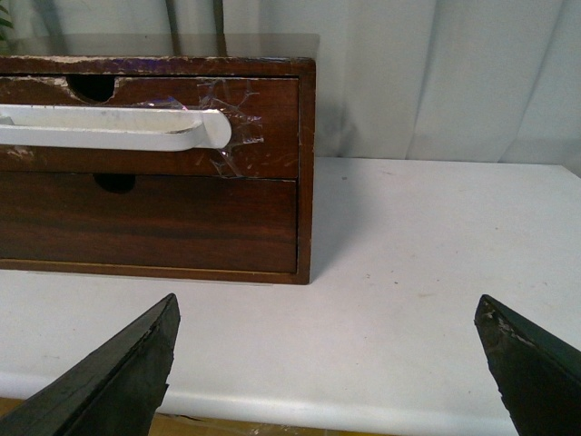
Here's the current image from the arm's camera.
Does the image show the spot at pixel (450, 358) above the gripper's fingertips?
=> no
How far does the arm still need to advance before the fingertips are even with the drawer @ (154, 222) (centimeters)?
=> ~21.6 cm
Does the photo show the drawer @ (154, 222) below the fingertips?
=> no
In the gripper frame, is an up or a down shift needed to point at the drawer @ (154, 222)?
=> down
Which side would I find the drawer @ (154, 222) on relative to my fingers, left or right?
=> left
